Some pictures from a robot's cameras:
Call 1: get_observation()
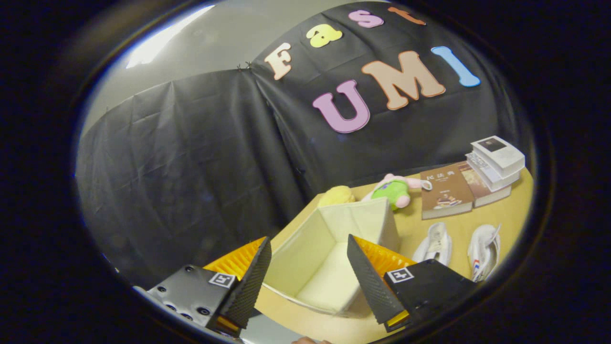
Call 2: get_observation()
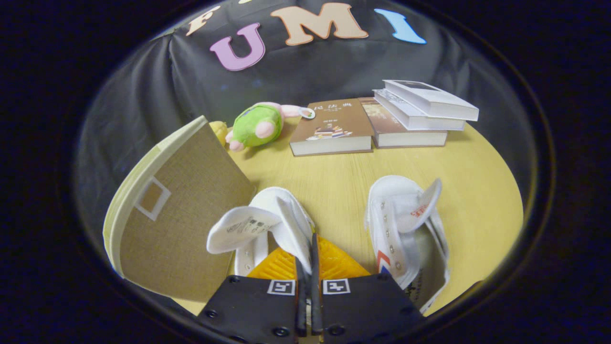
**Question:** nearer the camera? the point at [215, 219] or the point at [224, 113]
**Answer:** the point at [215, 219]

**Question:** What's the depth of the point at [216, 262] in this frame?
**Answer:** about 14.7 cm

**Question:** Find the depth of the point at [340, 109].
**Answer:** about 38.6 cm

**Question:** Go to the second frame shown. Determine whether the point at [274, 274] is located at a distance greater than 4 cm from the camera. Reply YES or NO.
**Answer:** YES

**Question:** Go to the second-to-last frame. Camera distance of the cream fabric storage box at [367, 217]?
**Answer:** about 32.4 cm

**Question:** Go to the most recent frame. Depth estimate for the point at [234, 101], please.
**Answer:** about 66.7 cm

